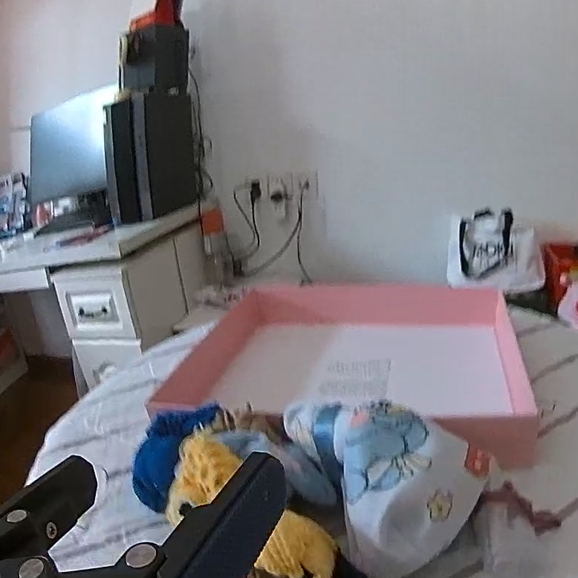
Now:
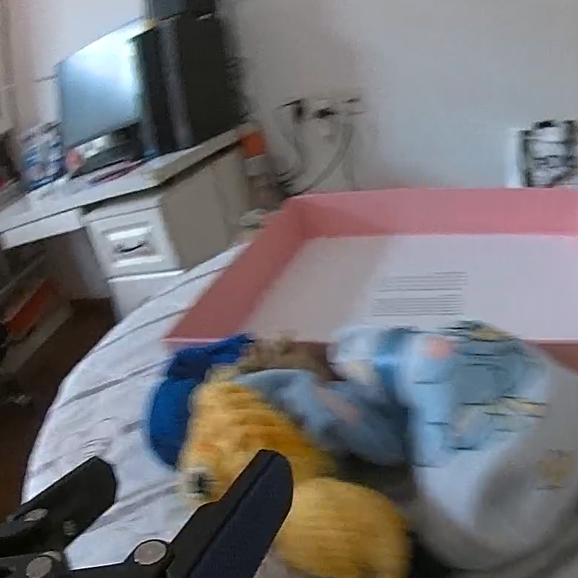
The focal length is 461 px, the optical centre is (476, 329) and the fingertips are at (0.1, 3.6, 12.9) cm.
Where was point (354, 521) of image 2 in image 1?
[300, 533]
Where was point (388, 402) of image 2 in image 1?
[324, 458]
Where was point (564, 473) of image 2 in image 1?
[449, 509]
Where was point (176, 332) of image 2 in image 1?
[155, 398]
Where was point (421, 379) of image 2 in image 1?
[348, 441]
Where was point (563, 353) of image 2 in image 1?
[453, 424]
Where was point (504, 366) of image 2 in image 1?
[405, 432]
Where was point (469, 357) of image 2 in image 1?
[380, 426]
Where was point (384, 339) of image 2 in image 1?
[320, 412]
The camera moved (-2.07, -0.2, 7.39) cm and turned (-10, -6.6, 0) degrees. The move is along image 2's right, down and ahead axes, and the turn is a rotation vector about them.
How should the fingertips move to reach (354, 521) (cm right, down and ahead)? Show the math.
Same point in image 1: (300, 533)
Lens distortion: too large to triangulate
Depth by eye ≈ 15.0 cm
Right of the camera ≈ -4.3 cm
Down from the camera ≈ 6.8 cm
From the fingertips = (right, down, depth) - fingertips = (-4.3, 6.8, 15.0) - (0.1, 3.6, 12.9) = (-4.4, 3.2, 2.1) cm
Is that point where the fingertips would close? no
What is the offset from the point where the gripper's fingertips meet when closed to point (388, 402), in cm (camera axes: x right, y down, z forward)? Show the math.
Same point in image 1: (324, 458)
Lens distortion: too large to triangulate
Depth by eye ≈ 20.7 cm
Right of the camera = (x - centre x) × depth / focal length = (388 - 476) × 20.7 / 461 = -4.0 cm
Down from the camera = (y - centre y) × depth / focal length = (402 - 329) × 20.7 / 461 = 3.3 cm
From the fingertips = (right, down, depth) - fingertips = (-4.0, 3.3, 20.7) - (0.1, 3.6, 12.9) = (-4.1, -0.3, 7.8) cm
Is that point where the fingertips would close? no
